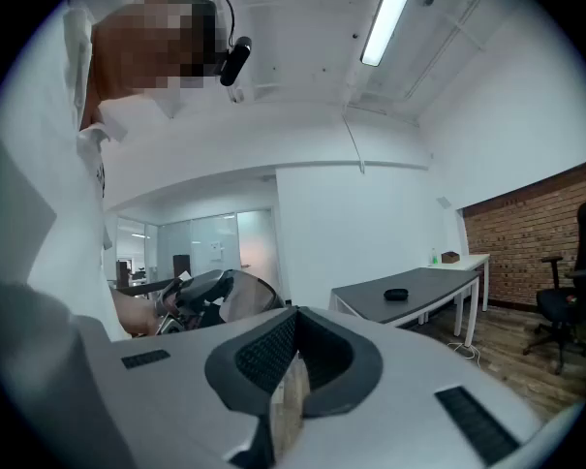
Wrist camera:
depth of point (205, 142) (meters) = 1.51
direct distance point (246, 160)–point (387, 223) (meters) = 1.78
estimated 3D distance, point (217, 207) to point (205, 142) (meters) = 1.96
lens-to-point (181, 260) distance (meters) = 1.46
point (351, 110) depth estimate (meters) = 1.66
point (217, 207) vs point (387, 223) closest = point (387, 223)
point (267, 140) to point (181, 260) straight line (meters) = 1.71
